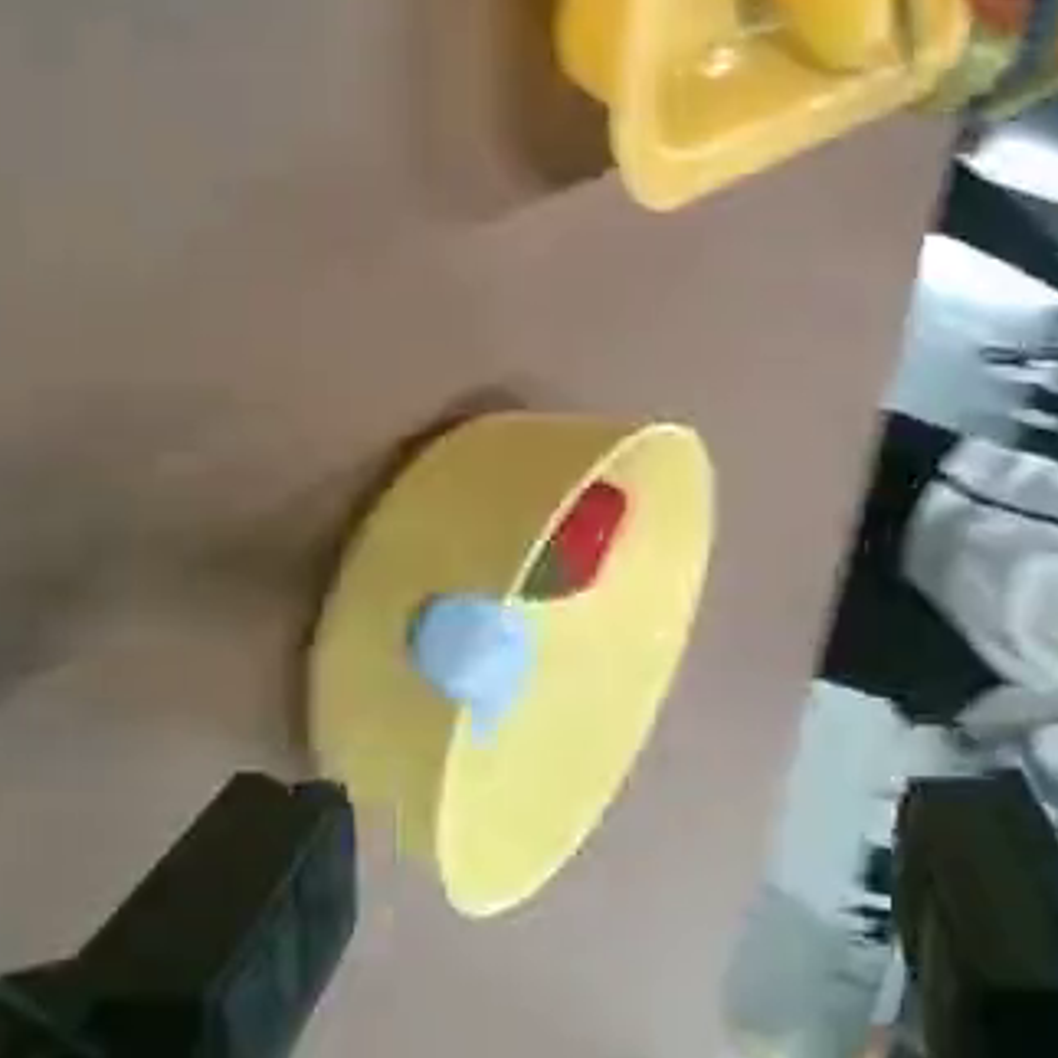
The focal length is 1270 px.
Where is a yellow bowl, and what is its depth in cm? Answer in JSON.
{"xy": [492, 810], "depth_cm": 30.8}
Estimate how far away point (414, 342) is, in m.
0.27
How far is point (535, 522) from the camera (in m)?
0.25
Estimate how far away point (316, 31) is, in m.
0.21
